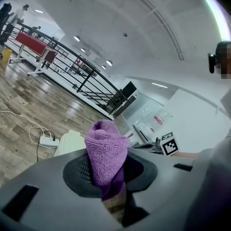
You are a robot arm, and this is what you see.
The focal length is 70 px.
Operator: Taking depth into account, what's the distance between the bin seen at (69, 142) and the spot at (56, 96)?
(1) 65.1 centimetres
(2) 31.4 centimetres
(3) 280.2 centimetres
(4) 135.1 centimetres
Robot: (4) 135.1 centimetres
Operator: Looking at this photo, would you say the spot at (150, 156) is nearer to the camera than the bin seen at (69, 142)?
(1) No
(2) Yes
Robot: (2) Yes
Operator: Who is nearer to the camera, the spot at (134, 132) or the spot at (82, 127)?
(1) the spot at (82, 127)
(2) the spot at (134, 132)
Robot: (2) the spot at (134, 132)
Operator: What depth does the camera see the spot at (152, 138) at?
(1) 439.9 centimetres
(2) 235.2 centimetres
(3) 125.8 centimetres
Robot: (3) 125.8 centimetres
